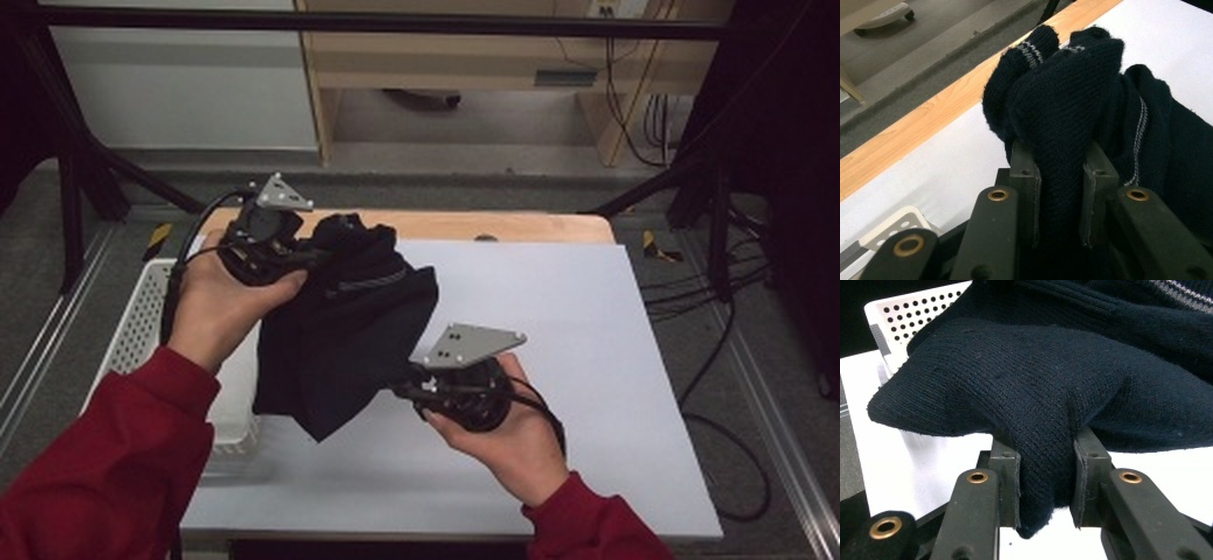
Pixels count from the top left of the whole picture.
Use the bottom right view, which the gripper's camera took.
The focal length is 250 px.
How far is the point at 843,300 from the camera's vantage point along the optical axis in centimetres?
98.6

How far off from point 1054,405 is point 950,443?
0.824ft

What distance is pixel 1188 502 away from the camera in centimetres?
27.3

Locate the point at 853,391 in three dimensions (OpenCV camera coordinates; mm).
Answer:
(-254, -42, 361)

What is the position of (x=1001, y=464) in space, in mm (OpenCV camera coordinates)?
(-7, 13, 75)

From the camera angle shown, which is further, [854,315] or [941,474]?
[854,315]

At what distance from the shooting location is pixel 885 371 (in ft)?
1.278

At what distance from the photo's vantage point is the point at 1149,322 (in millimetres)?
132

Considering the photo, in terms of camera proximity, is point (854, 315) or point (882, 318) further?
point (854, 315)

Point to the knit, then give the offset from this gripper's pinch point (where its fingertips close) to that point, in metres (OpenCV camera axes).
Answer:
[1045,432], offset (0.001, -0.003, -0.032)

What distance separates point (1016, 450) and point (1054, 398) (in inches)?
0.85

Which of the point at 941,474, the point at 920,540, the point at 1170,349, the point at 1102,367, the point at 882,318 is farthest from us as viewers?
the point at 882,318

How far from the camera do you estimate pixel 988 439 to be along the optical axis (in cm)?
31.7

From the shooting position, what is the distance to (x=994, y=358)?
0.091 m

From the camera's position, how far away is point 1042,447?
0.260 feet

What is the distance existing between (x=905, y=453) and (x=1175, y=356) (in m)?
0.287

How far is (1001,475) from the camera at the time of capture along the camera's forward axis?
7.5 centimetres

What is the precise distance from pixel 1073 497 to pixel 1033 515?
15mm
